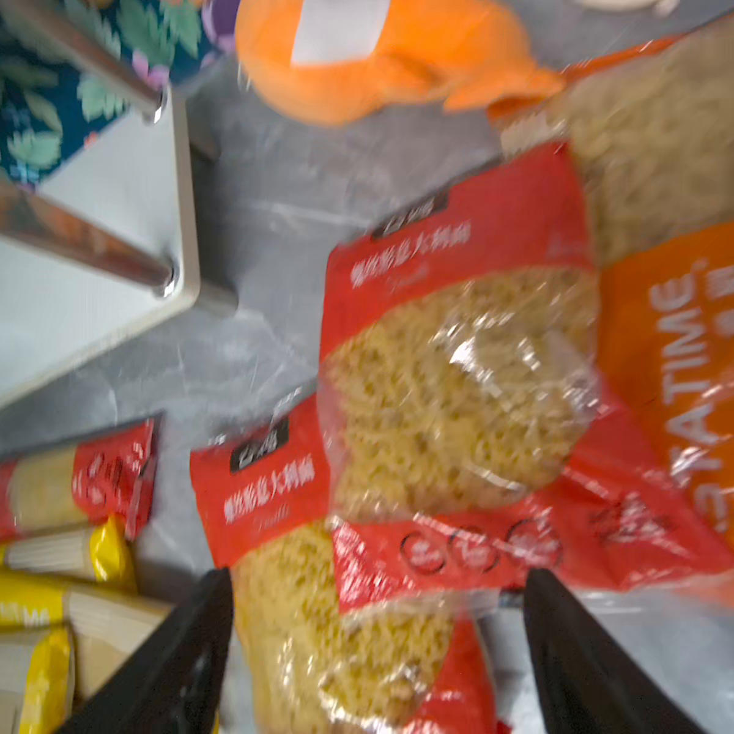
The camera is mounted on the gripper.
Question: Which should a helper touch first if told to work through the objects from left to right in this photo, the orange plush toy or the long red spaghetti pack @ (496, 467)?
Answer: The orange plush toy.

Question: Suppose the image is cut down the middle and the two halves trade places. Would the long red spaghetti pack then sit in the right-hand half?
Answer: No.

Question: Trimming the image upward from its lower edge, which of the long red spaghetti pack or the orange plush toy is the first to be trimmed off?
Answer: The long red spaghetti pack.

